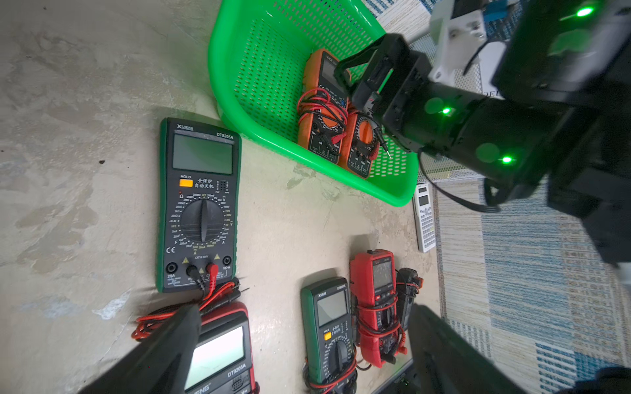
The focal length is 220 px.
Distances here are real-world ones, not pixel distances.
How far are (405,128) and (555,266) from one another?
1.981ft

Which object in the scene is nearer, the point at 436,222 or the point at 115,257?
the point at 115,257

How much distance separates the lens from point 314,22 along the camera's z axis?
33.9 cm

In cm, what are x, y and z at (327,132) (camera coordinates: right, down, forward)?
(3.3, -8.2, 32.8)

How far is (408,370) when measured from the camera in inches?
19.81

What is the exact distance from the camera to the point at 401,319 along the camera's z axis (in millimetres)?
436

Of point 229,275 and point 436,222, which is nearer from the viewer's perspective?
point 229,275

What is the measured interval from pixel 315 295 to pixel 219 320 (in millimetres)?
137

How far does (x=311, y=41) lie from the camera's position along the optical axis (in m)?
0.365

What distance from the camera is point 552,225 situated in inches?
20.47

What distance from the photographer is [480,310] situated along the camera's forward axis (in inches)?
24.11

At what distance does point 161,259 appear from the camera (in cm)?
21.3

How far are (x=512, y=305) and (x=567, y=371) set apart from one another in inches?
5.35

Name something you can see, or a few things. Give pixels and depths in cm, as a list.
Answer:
- dark green multimeter (198, 204): 23.4 cm

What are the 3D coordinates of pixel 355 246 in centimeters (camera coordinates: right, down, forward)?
(9.7, 10.1, 42.6)

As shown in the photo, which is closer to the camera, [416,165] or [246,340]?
[246,340]

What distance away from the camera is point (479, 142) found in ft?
0.570

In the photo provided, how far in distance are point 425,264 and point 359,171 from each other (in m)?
0.389
